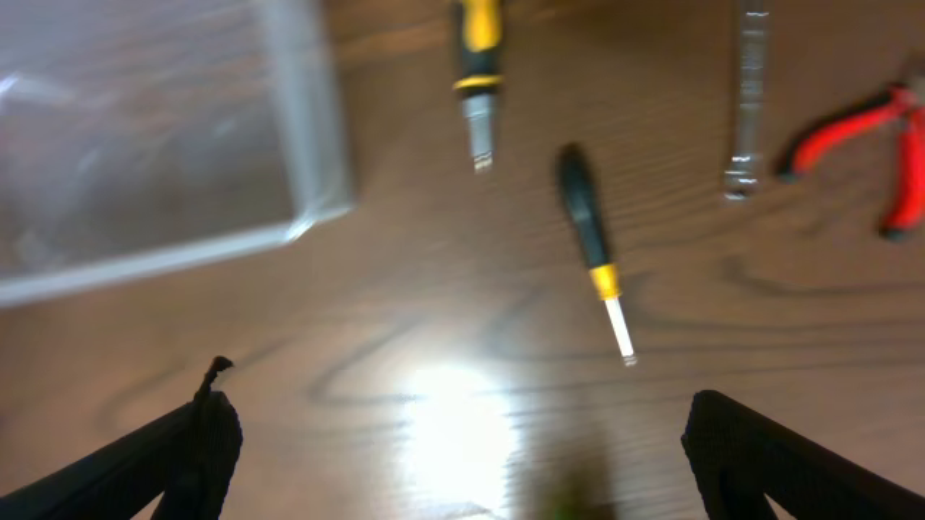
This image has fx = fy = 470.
- Toward the black handle near x=575, y=185, how far does the silver wrench near x=740, y=179 need to go in each camera direction: left/right, up/down, forward/back? Measure in cm.
= 10.7 left, then 0.3 down, then 0.5 forward
- is the yellow-and-black screwdriver handle near x=470, y=41 too far away for the fingertips if they can only reach 41 cm?
= no
